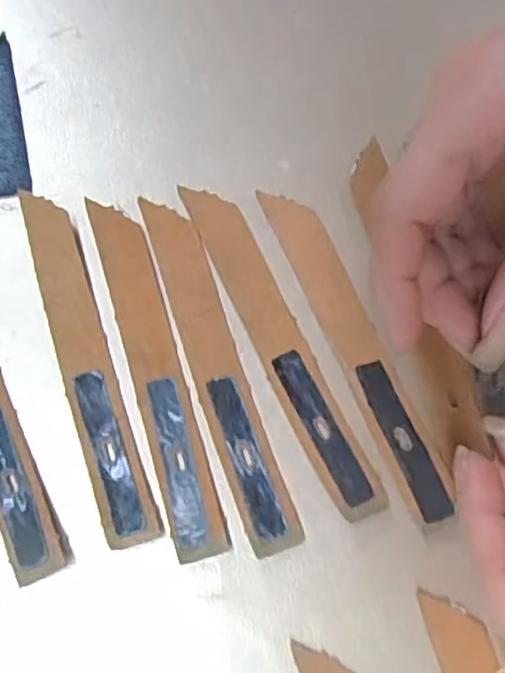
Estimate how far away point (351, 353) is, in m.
0.235
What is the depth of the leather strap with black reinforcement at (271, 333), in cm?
23.6
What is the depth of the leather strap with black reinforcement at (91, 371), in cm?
23.3
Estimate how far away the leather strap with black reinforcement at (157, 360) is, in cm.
23.3
